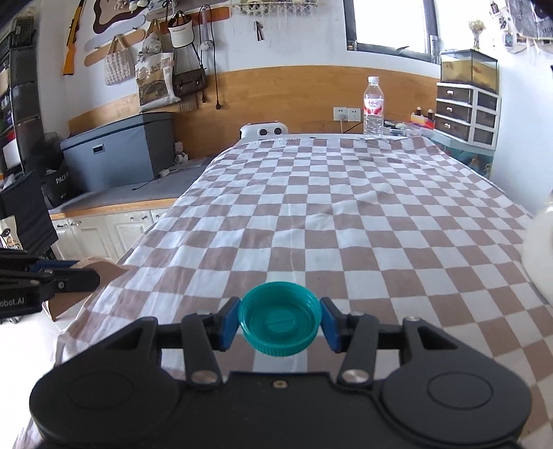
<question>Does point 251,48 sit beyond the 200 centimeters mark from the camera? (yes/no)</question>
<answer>no</answer>
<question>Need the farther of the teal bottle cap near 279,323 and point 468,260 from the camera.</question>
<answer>point 468,260</answer>
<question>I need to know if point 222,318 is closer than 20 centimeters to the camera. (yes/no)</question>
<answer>yes</answer>
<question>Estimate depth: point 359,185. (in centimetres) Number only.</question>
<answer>43.6</answer>
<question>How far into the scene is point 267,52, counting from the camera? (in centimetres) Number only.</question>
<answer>120.5</answer>
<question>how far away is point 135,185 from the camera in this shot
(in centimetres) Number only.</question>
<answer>124.1</answer>
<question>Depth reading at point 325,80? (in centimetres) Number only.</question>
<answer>128.7</answer>
